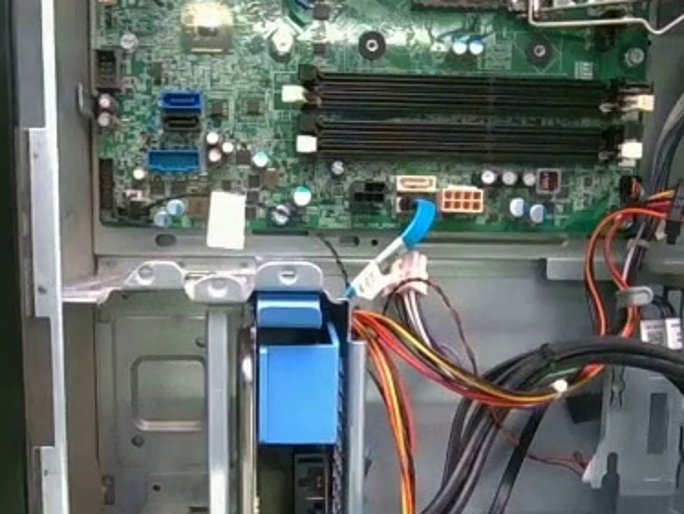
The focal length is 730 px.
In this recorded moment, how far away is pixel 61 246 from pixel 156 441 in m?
0.188

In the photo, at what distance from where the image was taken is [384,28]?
33.2 centimetres

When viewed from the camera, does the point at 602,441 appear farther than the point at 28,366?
Yes

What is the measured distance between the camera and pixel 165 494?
337mm

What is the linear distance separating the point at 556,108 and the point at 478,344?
11.3 cm

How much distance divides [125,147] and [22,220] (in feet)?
0.521

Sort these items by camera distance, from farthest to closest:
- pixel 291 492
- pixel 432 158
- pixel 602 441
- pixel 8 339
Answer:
pixel 432 158 > pixel 602 441 > pixel 291 492 > pixel 8 339

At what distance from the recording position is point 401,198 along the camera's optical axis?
330 millimetres

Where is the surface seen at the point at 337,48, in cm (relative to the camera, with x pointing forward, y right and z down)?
(33.0, -0.3, -9.1)

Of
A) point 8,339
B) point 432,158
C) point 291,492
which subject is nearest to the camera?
point 8,339

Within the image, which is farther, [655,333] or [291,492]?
[655,333]

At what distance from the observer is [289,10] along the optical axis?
1.075 ft

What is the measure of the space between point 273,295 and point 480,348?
188mm

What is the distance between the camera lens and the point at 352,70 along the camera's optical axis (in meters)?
0.330

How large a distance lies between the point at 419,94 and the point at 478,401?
0.449ft

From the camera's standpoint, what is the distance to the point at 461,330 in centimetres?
34.9

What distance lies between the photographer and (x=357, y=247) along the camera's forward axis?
13.40 inches

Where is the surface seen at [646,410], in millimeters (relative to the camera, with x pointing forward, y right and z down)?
(306, 127, 65)

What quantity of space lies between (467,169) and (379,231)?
1.88 inches

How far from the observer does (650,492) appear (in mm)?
306

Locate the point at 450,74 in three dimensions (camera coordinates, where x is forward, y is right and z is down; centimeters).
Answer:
(33.5, 4.8, -8.0)

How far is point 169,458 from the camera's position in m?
0.339

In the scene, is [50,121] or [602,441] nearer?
[50,121]
